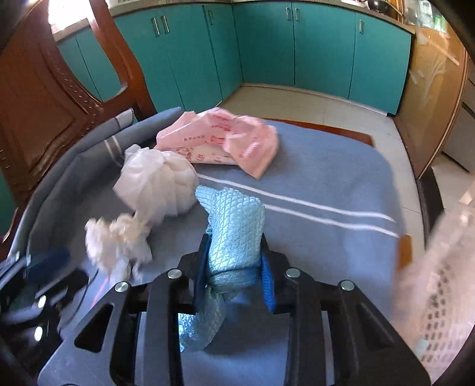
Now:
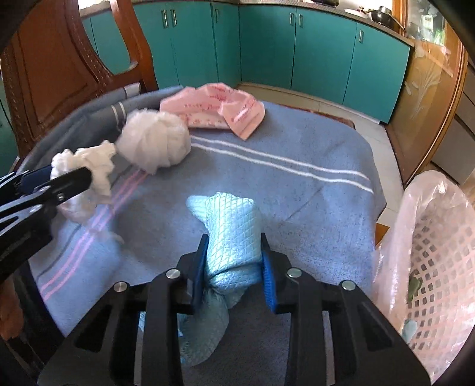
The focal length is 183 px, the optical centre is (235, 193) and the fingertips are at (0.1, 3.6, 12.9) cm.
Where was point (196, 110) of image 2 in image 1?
[198, 143]
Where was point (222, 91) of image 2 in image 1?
[226, 120]
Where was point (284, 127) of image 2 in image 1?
[300, 159]
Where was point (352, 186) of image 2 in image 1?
[377, 233]
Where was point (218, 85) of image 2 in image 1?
[221, 114]
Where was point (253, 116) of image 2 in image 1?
[265, 150]
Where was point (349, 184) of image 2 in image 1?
[374, 231]
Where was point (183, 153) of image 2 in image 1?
[192, 201]
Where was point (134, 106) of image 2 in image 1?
[129, 139]
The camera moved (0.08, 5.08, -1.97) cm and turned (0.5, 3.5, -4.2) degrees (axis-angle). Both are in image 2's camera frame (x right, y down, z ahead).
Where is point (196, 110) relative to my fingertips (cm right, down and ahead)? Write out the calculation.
Same point in image 1: (198, 143)
Lens distortion: too large to triangulate
Depth by eye: about 22.2 cm
Right of the camera: about -5.1 cm
Down from the camera: about -11.0 cm
Offset = (right, down, depth) - fingertips = (-5.1, -11.0, 22.2) - (0.1, 3.6, 12.9) = (-5.2, -14.6, 9.3) cm
Would the fingertips close on that exact spot? no
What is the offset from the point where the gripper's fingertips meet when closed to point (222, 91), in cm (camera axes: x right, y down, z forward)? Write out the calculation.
Same point in image 1: (226, 120)
Lens distortion: too large to triangulate
Depth by eye: about 20.1 cm
Right of the camera: about -1.6 cm
Down from the camera: about -12.6 cm
Offset = (right, down, depth) - fingertips = (-1.6, -12.6, 20.1) - (0.1, 3.6, 12.9) = (-1.7, -16.2, 7.2) cm
Would the fingertips close on that exact spot? no
